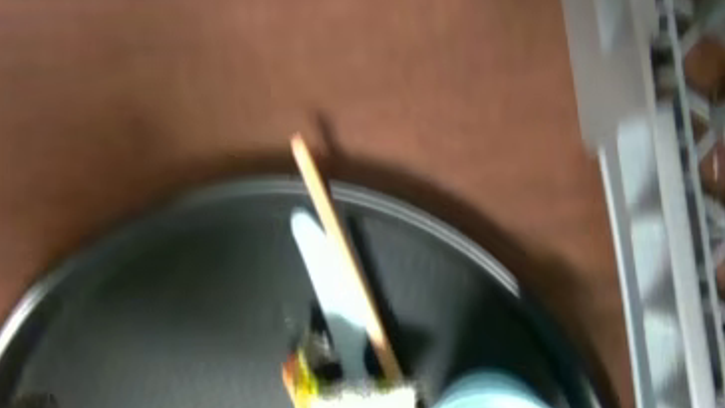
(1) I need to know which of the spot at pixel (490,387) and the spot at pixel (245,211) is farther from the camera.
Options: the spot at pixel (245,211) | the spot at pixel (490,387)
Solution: the spot at pixel (245,211)
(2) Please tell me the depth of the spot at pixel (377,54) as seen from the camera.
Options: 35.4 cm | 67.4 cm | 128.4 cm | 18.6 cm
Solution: 35.4 cm
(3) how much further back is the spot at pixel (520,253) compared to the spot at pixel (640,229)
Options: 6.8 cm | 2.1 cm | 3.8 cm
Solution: 6.8 cm
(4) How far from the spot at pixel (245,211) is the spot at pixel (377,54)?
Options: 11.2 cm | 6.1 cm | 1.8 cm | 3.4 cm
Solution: 11.2 cm
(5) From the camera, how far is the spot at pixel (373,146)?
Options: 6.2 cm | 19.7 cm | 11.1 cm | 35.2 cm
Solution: 35.2 cm
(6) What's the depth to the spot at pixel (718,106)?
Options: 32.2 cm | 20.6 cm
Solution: 32.2 cm
